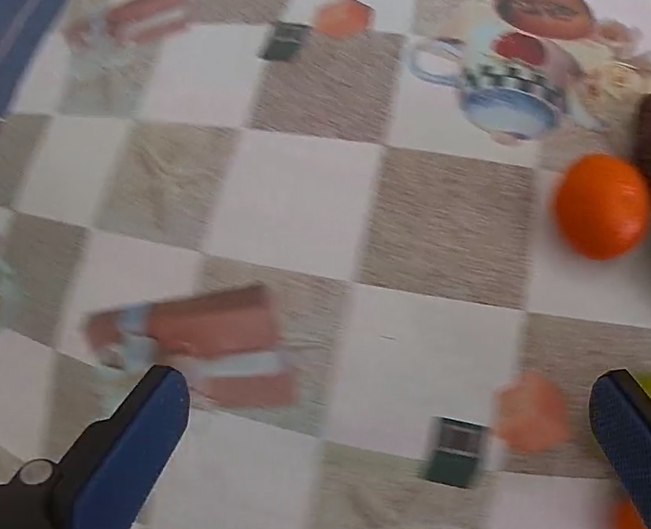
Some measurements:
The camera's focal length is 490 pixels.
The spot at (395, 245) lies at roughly 0.188 m from the camera.
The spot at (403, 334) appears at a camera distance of 0.178 m.
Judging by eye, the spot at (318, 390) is 0.178 m from the camera.
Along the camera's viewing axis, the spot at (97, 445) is 0.080 m out.
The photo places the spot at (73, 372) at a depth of 0.199 m.
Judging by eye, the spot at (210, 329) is 0.192 m from the camera.
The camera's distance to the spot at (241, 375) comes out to 0.185 m.
